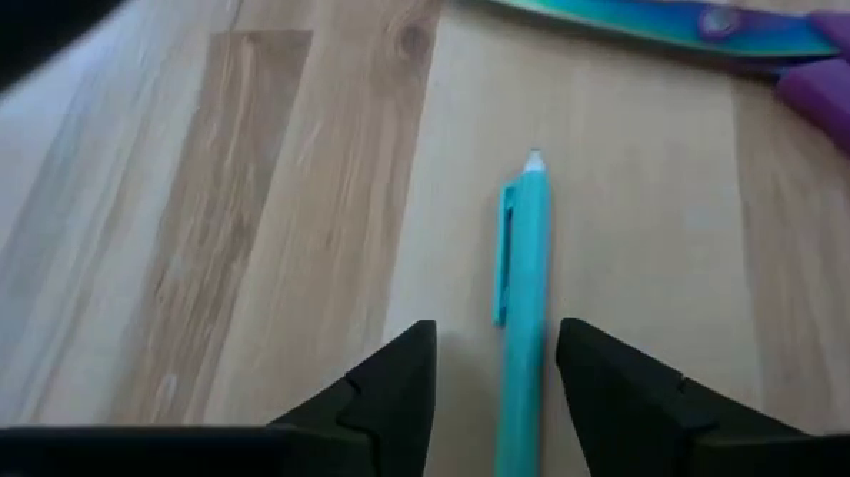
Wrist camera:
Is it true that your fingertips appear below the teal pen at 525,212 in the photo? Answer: Yes.
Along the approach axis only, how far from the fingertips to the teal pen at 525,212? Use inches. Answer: Approximately 0.8 in.
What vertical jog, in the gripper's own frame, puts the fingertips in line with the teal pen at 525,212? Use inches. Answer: Go 1.0 in up.
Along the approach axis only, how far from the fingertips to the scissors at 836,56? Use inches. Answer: Approximately 1.3 in.
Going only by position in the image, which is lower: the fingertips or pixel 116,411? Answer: Pixel 116,411 is lower in the image.
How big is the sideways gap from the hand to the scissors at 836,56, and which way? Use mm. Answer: Maybe 87 mm right.
